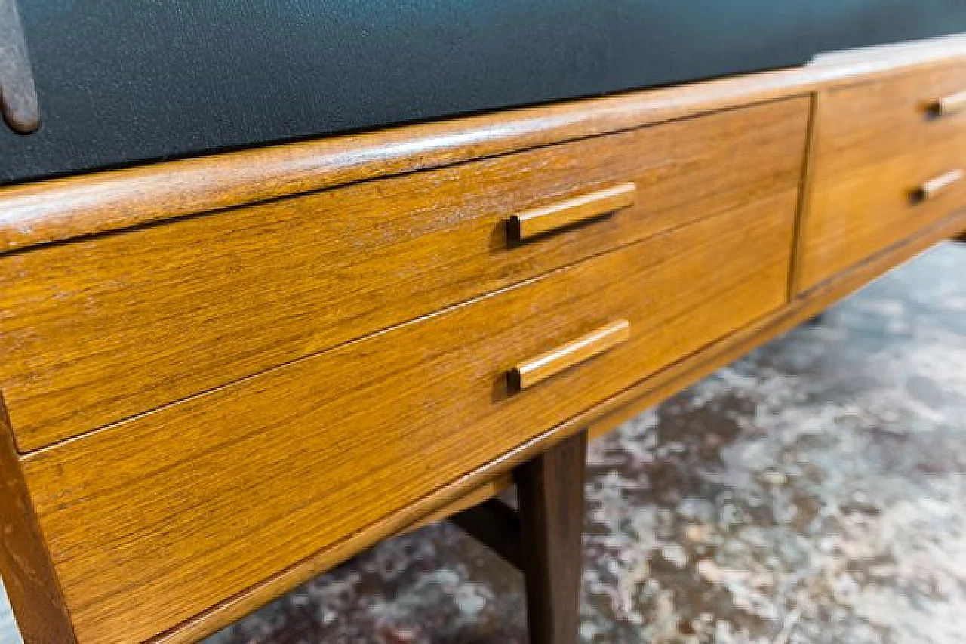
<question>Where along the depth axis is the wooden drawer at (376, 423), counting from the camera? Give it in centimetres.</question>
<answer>86.8 cm</answer>
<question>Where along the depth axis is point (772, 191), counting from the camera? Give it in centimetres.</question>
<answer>118.8 cm</answer>
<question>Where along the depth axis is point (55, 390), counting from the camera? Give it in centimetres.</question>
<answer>71.2 cm</answer>
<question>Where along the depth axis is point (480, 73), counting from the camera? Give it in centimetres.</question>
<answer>91.6 cm</answer>
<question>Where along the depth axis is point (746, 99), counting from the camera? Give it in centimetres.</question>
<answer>110.0 cm</answer>
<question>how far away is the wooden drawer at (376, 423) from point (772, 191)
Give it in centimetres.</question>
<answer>55.5 cm</answer>
